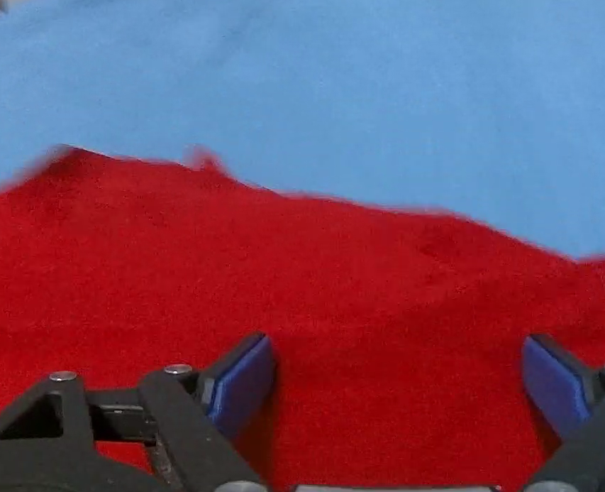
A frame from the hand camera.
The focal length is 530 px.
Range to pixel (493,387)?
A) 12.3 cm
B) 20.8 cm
A
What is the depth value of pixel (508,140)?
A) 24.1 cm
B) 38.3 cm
A
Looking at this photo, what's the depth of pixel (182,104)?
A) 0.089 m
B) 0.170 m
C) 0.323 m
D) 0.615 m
C
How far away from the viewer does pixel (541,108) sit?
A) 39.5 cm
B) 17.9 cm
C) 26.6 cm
C
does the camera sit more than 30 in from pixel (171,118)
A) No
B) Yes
A
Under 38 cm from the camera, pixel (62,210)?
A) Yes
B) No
A
